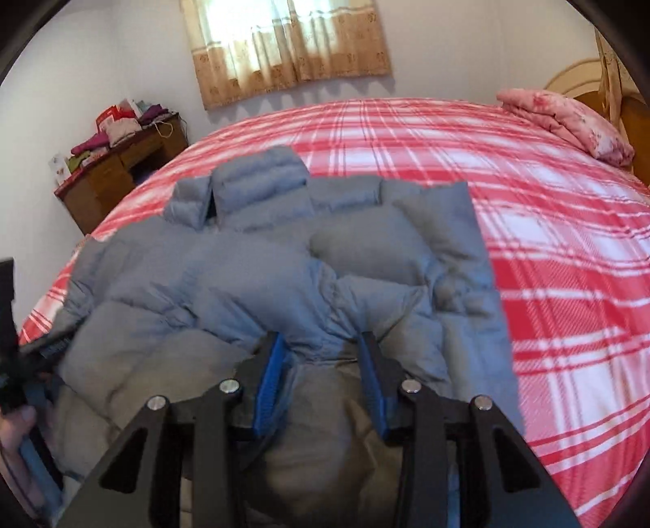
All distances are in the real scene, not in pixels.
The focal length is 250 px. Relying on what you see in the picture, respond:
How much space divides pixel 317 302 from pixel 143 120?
7.599ft

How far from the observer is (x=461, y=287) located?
5.01 inches

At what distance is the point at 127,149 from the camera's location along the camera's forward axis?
122.6 cm

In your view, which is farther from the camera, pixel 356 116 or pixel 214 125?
pixel 214 125

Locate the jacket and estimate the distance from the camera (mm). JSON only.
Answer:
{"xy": [243, 276], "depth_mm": 137}

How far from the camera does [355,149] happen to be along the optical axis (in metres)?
0.374

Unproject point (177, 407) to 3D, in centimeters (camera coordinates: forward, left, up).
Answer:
(6.7, 4.7, -4.4)

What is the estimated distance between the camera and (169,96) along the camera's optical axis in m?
1.503

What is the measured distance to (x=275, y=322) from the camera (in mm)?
127

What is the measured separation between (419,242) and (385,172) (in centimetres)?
18.7

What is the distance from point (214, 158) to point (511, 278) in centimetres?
64.2

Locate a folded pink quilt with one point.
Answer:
(569,118)

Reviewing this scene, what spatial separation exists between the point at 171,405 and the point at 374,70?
79.09 inches

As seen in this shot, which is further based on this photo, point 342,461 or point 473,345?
point 473,345

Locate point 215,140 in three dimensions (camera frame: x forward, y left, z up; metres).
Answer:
(0.746, 0.361, 0.497)

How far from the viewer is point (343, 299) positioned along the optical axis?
0.129m

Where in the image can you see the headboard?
(590, 73)

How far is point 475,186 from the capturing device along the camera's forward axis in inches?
9.50

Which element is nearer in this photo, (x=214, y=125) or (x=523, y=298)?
(x=523, y=298)

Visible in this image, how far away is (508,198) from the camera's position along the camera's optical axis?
0.214 m
